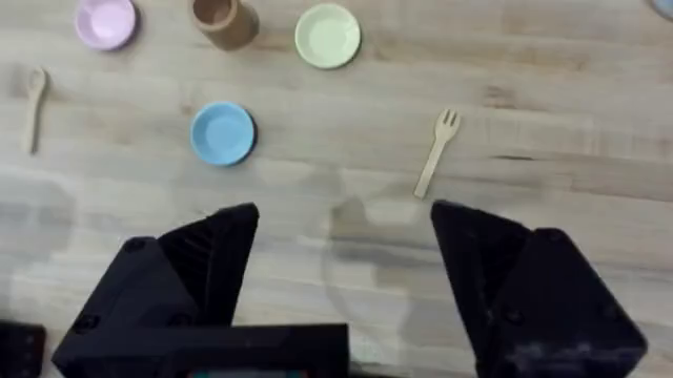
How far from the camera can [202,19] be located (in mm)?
439

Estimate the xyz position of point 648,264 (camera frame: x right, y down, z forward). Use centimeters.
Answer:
(35.3, 9.3, 44.1)

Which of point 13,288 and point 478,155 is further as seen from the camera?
point 13,288

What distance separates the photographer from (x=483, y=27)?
0.465 m

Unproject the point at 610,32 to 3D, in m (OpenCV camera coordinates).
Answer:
(0.319, -0.180, 0.455)

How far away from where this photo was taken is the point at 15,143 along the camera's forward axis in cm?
49.6

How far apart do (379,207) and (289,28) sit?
0.249 m

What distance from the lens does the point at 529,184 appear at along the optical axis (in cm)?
45.3

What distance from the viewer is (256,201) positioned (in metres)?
0.473

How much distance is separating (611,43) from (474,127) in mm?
189

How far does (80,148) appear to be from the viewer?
49.0 cm

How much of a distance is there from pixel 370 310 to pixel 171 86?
0.372 metres

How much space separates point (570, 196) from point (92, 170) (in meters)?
0.587

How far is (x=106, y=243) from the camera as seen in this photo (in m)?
0.483

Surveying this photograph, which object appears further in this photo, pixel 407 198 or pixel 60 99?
pixel 60 99

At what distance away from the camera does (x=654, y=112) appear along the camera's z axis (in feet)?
1.469

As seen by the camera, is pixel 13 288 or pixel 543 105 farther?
pixel 13 288

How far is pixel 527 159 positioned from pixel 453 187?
0.092 m

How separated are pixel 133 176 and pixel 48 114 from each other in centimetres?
14.0

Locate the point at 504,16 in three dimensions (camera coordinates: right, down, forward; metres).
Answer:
(0.197, -0.203, 0.464)

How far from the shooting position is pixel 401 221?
46.1 centimetres
